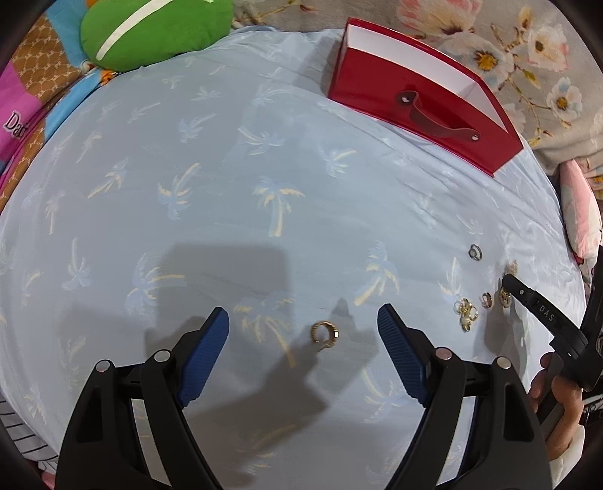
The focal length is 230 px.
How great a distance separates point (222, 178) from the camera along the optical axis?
187 millimetres

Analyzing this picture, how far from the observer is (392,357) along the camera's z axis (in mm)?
95

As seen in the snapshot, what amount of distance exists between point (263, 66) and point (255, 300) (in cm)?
36.7

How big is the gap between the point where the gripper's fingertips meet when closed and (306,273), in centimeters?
3.8

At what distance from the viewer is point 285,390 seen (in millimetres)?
128

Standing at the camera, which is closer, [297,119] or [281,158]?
[281,158]

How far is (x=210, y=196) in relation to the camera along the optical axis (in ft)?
0.584

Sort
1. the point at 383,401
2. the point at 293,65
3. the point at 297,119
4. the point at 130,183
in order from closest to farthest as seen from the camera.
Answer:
the point at 383,401, the point at 130,183, the point at 297,119, the point at 293,65

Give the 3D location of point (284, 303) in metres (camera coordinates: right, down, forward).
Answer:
(-0.011, 0.040, 0.153)

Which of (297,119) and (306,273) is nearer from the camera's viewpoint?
(306,273)

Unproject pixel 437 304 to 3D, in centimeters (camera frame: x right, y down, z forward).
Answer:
(12.0, 5.2, 17.4)

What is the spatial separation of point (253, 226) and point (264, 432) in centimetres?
14.9

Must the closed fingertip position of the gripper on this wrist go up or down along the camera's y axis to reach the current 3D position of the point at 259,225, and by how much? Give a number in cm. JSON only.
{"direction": "up", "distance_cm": 5.0}

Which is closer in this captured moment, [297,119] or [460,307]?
[460,307]

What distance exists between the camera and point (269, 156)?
0.680ft

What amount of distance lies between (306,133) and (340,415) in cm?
26.0

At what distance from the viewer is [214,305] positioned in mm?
144

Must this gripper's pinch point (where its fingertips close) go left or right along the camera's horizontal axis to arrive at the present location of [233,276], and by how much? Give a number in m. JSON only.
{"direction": "left", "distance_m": 0.047}

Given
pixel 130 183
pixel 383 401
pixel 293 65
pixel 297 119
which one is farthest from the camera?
pixel 293 65

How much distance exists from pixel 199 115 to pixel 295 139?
4.71 inches

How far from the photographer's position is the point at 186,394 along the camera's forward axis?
0.061 m

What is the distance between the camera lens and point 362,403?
131 mm

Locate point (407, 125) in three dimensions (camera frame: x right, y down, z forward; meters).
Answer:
(0.154, -0.174, 0.280)

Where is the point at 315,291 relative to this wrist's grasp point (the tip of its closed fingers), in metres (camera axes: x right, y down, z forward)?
(0.010, -0.002, 0.031)

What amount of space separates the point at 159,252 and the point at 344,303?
0.142 meters

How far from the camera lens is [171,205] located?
0.168 meters

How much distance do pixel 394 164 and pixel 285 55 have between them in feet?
0.983
